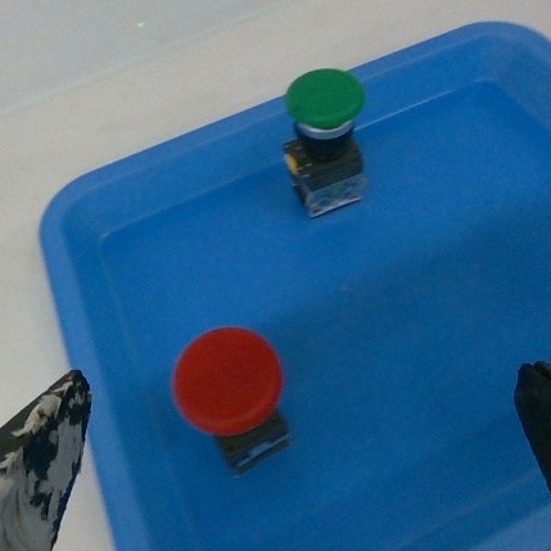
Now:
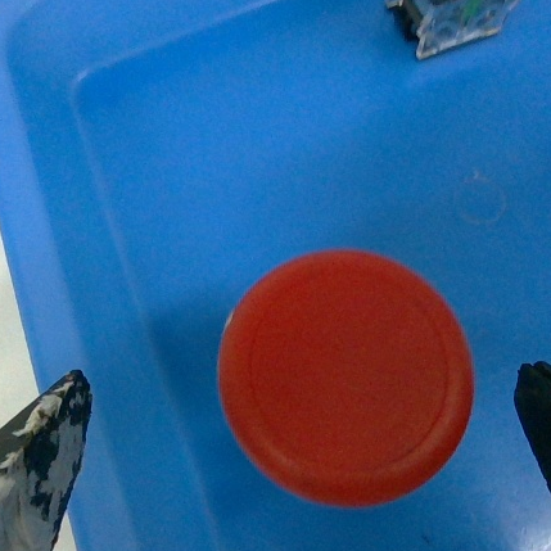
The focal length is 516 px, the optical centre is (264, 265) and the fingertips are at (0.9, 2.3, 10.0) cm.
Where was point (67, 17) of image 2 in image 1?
[98, 201]
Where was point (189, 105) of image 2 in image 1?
[170, 249]
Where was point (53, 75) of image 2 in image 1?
[88, 235]
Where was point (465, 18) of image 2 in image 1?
[335, 194]
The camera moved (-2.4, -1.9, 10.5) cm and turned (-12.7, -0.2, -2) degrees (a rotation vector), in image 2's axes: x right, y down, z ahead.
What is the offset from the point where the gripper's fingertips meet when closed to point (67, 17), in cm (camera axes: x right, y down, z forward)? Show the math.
In image 1: (98, 201)
Lens distortion: small
Without the rotation = (98, 201) rotated by (12.7, 0.2, 2) degrees = (95, 73)
Disparity in y = 73 - 17 = 56 px
Pixels from centre = 73 - 265 = -192 px
Depth = (focal length * move down - pixels from centre * move ahead) / disparity = (516 * (-1.9) - (-192) * 10.5) / 56 = (-980.4 - (-2016)) / 56 = 1035.6 / 56 = 18.5 cm
Right of the camera = (x - centre x) * depth / focal length = (67 - 264) * 18.5 / 516 = -7.1 cm
Down from the camera = (y - centre y) * depth / focal length = (17 - 265) * 18.5 / 516 = -8.9 cm
Offset = (right, down, depth) - fingertips = (-7.1, -8.9, 18.5) - (0.9, 2.3, 10.0) = (-8.0, -11.2, 8.5) cm
Would the fingertips close on that exact spot? no
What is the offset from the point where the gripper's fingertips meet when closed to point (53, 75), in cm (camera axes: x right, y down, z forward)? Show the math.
In image 1: (88, 235)
Lens distortion: small
Without the rotation = (88, 235) rotated by (12.7, 0.2, 2) degrees = (86, 110)
Disparity in y = 110 - 75 = 35 px
Pixels from centre = 110 - 265 = -155 px
Depth = (focal length * move down - pixels from centre * move ahead) / disparity = (516 * (-1.9) - (-155) * 10.5) / 35 = (-980.4 - (-1627.5)) / 35 = 647.1 / 35 = 18.5 cm
Right of the camera = (x - centre x) * depth / focal length = (53 - 264) * 18.5 / 516 = -7.6 cm
Down from the camera = (y - centre y) * depth / focal length = (75 - 265) * 18.5 / 516 = -6.8 cm
Offset = (right, down, depth) - fingertips = (-7.6, -6.8, 18.5) - (0.9, 2.3, 10.0) = (-8.5, -9.1, 8.5) cm
Would the fingertips close on that exact spot? no
